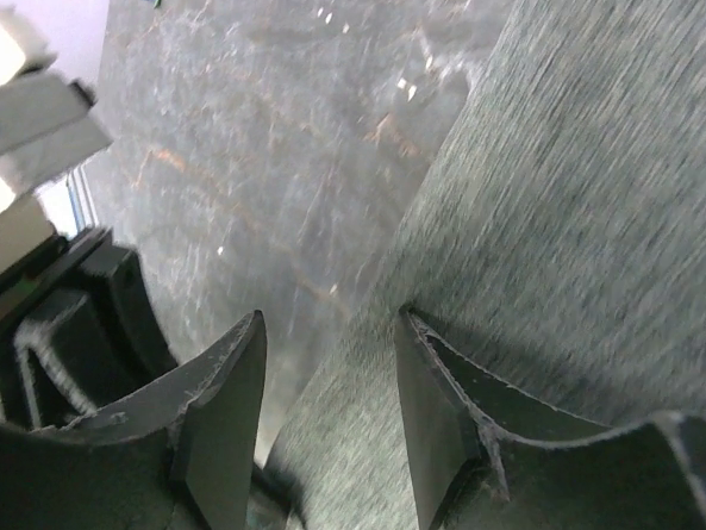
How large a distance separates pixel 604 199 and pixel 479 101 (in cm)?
4.4

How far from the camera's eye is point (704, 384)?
0.314 feet

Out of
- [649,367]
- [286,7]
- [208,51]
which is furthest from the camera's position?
[208,51]

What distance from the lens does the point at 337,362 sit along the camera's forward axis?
0.182 m

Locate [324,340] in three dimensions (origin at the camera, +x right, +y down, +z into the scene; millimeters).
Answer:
(-11, 29, 196)

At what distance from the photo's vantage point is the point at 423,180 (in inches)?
6.02

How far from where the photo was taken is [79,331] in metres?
0.145

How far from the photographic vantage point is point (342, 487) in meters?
0.179

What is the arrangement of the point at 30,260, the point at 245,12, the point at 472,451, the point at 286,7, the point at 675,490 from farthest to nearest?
the point at 245,12
the point at 286,7
the point at 30,260
the point at 472,451
the point at 675,490

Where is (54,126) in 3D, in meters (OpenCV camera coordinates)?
(-0.072, -0.033, 0.121)

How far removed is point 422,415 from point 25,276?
12.8 centimetres

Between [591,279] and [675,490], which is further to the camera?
[591,279]

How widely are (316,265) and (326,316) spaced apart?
21 millimetres

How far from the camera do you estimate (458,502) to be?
2.75 inches

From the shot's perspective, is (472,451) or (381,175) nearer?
(472,451)

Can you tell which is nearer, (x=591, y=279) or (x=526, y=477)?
(x=526, y=477)

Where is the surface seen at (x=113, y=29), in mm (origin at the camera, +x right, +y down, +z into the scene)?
(-226, -222, 475)

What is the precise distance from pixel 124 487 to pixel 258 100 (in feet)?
0.709

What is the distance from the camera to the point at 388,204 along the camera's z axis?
167mm

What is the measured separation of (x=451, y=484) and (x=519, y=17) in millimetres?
112

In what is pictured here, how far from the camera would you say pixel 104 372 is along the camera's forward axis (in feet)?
0.510

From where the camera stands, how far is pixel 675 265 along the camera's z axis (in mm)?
100

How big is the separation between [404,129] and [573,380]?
0.089 m
